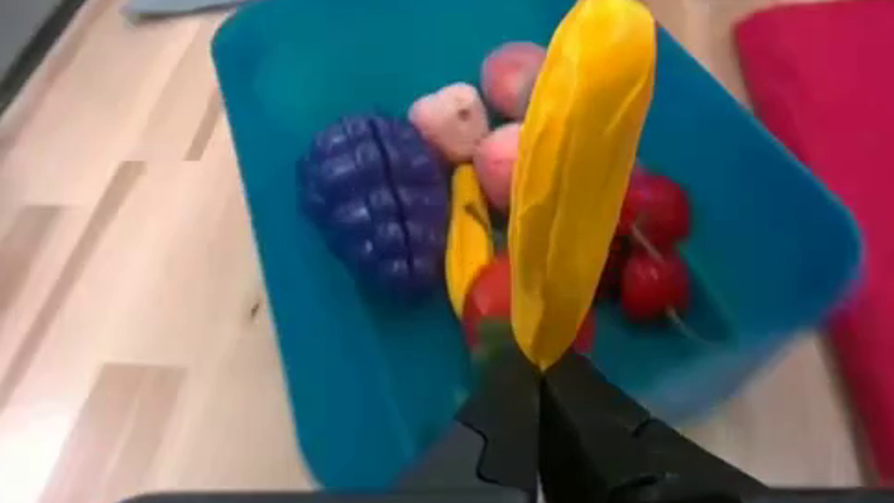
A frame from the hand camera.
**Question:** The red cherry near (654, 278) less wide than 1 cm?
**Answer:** No

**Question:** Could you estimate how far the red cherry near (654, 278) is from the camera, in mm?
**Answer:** It's 182 mm away.

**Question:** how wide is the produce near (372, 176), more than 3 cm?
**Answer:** Yes

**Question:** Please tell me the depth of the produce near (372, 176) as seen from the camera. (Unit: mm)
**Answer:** About 189 mm from the camera.

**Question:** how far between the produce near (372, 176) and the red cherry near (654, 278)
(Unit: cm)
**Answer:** My estimate is 9.2 cm.

